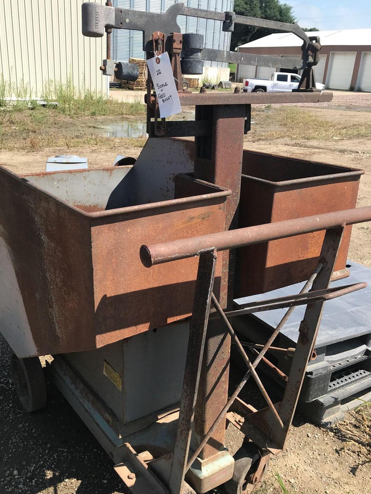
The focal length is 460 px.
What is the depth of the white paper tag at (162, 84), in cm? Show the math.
Endpoints: (155, 54), (171, 116)
Actual size ≈ 18.5 cm
Size in the image = √((171 - 155)² + (116 - 54)²) = 64 px
Distance from the camera = focal length × actual size / size in the image = 460 × 18.5 / 64 = 133.0 cm
